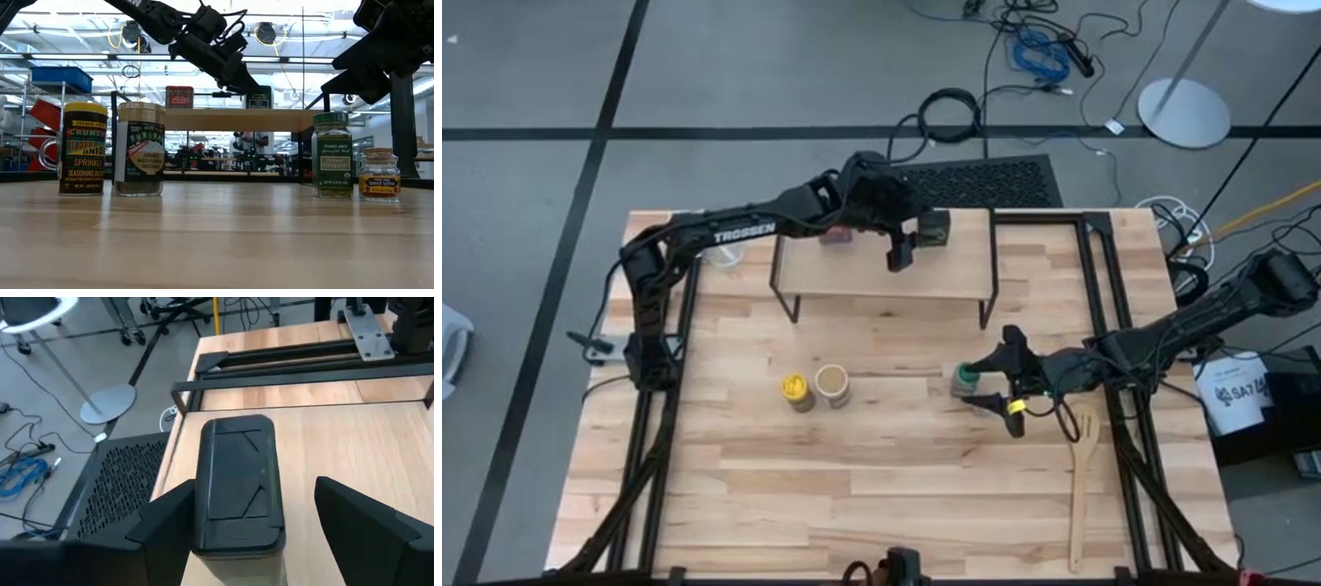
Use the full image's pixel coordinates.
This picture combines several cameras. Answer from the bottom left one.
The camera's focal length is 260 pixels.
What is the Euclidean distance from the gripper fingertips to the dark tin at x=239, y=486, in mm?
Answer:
24
